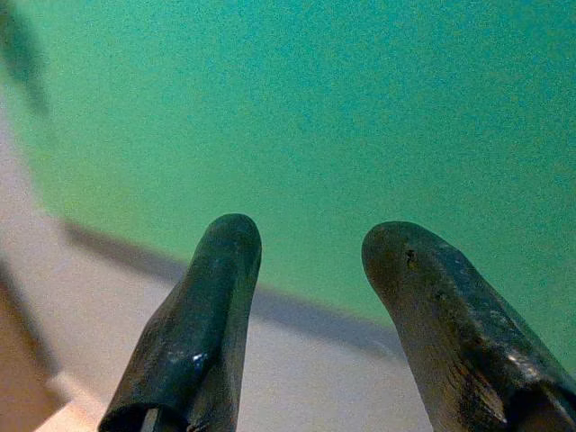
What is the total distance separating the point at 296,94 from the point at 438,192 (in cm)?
8.5

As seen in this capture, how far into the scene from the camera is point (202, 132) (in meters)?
0.233

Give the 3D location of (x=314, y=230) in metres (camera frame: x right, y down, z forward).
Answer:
(0.015, 0.011, 0.209)

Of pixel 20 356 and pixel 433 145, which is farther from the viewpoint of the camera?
pixel 20 356

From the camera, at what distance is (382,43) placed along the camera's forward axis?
15.3 centimetres

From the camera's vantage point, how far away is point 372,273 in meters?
0.100

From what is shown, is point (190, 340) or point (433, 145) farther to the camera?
point (433, 145)

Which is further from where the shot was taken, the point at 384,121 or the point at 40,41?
the point at 40,41

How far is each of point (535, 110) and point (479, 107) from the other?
0.019 metres

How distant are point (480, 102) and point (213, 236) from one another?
4.71 inches

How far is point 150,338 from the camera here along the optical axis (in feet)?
0.194

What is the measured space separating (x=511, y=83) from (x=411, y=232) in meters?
0.088

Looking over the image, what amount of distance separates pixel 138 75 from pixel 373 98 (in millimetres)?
171

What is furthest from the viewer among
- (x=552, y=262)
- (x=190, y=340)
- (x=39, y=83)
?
(x=39, y=83)

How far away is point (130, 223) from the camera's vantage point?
33.1cm

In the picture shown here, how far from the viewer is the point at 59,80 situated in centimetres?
30.9

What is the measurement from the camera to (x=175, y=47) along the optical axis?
0.219 m

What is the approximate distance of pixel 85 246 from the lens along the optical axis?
43.9 cm

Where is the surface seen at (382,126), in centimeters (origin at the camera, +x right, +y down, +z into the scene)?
(4.3, -3.9, 16.6)

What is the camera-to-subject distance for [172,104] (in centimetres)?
23.9

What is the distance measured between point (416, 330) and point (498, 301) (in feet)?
0.061

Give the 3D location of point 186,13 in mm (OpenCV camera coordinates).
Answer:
(-59, -113, 206)

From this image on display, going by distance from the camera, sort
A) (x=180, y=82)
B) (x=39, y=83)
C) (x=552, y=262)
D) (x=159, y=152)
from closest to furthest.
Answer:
(x=552, y=262) → (x=180, y=82) → (x=159, y=152) → (x=39, y=83)
